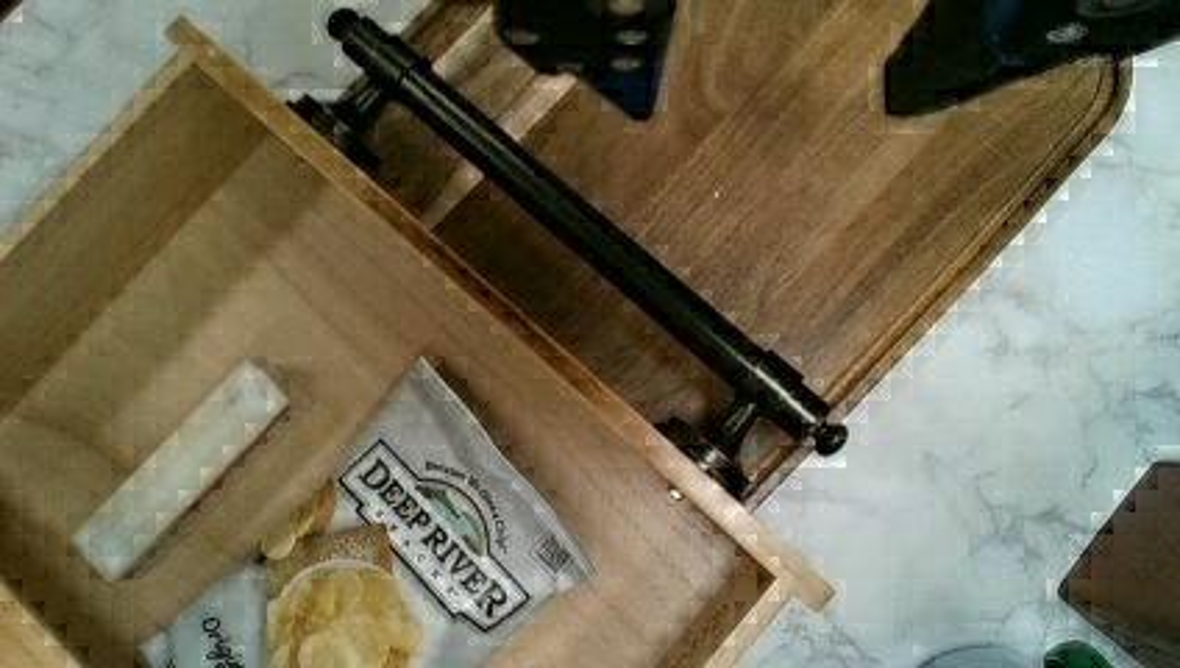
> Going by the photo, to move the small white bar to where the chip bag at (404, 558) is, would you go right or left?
Right
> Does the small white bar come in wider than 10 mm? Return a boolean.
True
